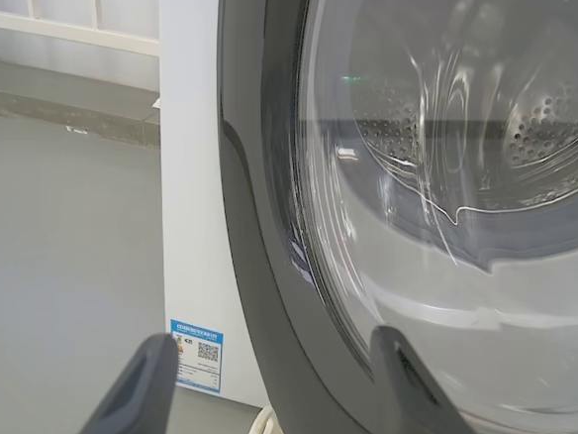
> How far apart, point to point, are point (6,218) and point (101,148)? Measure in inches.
Approximately 13.4 inches.
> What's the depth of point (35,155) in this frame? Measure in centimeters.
Approximately 110.9 centimeters.
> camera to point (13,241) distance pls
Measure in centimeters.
Close to 83.6 centimeters.
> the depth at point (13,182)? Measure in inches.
Somewhere near 39.3 inches.
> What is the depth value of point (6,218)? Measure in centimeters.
About 88.9 centimeters.
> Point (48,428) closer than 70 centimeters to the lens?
Yes
